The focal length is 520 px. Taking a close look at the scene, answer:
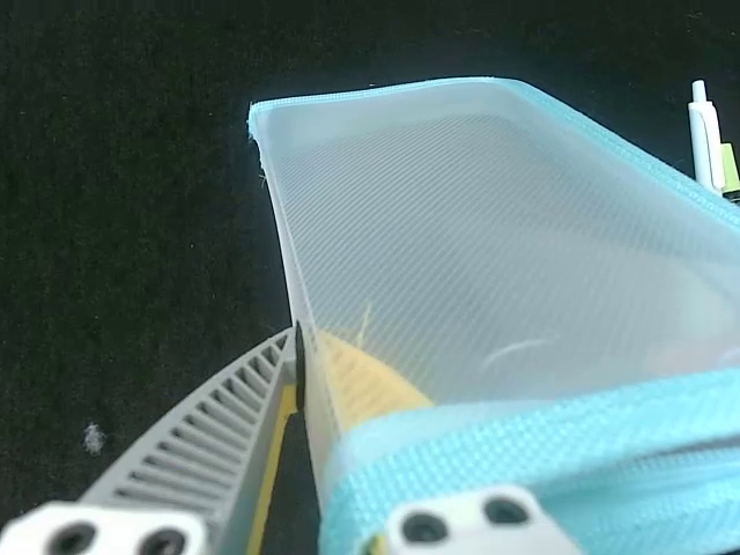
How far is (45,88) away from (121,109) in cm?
3.5

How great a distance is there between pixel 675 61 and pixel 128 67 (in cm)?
26.7

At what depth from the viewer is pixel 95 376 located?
0.740 feet

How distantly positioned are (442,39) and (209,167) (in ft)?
0.423

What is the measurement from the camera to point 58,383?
0.225m

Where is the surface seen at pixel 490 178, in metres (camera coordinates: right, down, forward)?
(0.058, -0.040, 0.230)

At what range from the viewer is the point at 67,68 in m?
0.235

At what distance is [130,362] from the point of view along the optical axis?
0.227 meters

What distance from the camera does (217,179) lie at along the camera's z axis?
23.5 cm

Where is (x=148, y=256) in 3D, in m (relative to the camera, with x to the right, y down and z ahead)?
(-0.090, -0.006, 0.229)

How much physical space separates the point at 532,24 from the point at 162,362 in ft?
0.780

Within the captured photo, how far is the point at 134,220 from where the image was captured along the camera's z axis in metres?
0.230

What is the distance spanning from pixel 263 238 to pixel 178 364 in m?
0.066

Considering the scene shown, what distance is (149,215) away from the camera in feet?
0.756

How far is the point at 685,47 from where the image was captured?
0.269m

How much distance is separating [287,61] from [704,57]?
0.700 ft

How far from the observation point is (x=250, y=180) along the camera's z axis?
0.237 meters

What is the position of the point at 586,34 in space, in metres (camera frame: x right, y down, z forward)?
(0.115, -0.118, 0.264)
